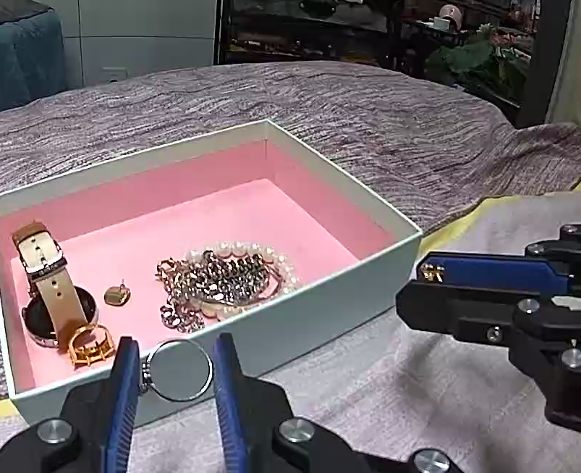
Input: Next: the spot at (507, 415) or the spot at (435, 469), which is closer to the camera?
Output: spot at (435, 469)
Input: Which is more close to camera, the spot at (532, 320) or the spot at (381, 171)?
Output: spot at (532, 320)
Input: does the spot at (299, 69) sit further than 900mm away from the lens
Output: no
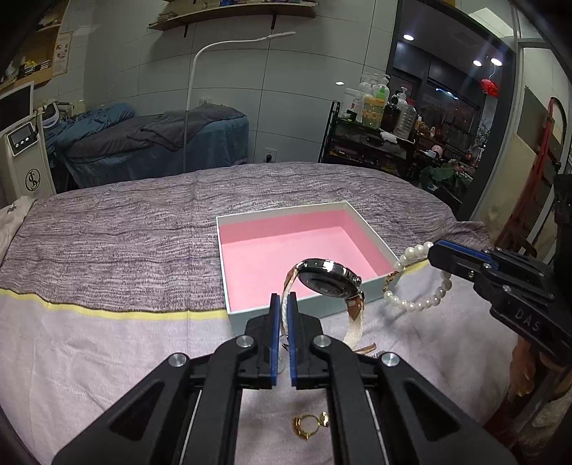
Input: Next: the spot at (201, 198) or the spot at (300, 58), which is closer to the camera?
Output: spot at (201, 198)
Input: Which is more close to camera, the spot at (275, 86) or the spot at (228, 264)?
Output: spot at (228, 264)
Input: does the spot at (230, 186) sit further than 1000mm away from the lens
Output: no
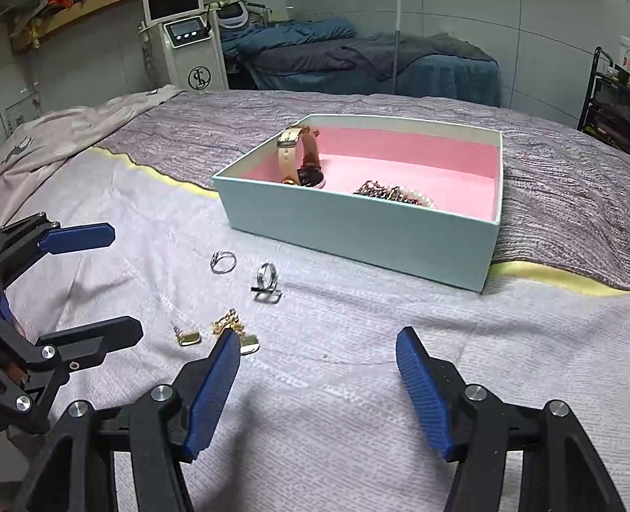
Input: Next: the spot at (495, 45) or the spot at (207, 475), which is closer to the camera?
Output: spot at (207, 475)
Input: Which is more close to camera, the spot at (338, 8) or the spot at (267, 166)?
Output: spot at (267, 166)
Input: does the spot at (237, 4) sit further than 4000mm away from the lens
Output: no
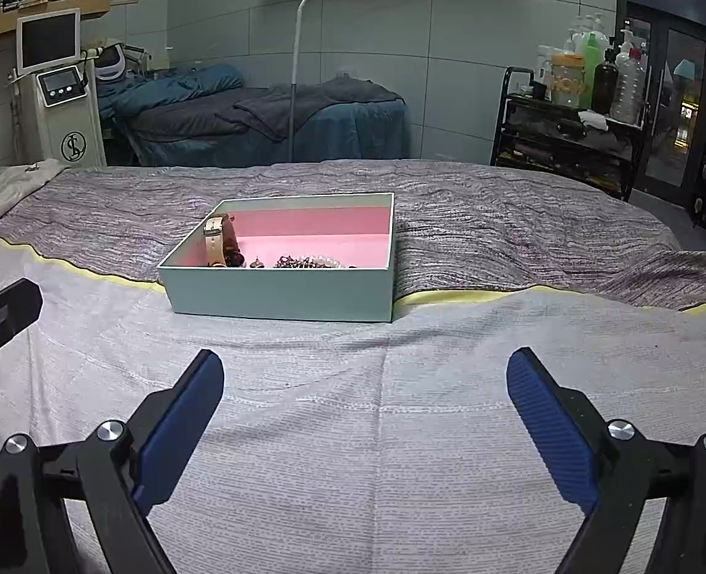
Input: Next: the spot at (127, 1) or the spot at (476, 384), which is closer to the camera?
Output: spot at (476, 384)
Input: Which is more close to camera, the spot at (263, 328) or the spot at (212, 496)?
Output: spot at (212, 496)
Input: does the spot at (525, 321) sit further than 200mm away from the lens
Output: yes
